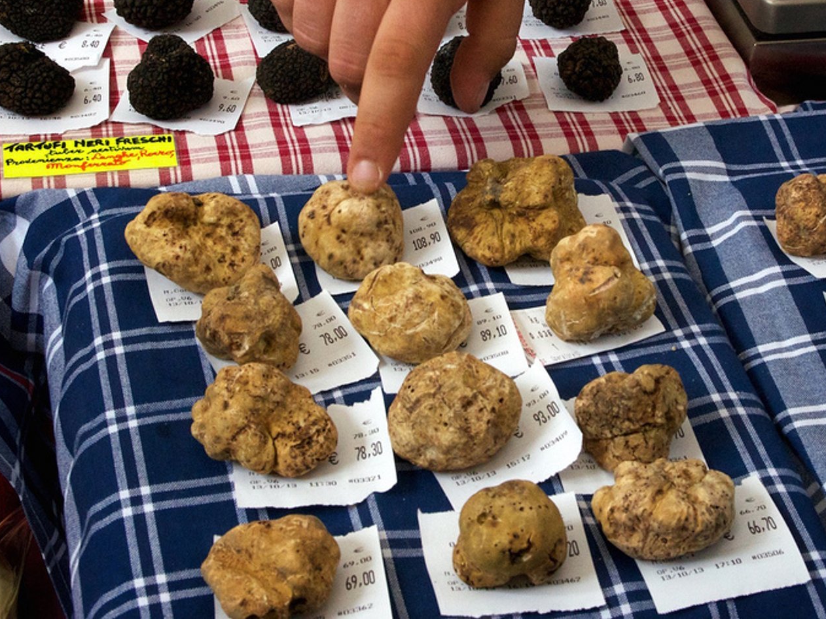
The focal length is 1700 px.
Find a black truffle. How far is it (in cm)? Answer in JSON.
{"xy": [33, 8], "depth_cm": 80.0}
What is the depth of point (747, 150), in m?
0.771
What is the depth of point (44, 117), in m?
0.764
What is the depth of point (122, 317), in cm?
66.0
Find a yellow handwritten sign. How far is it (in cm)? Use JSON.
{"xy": [87, 156], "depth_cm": 74.8}
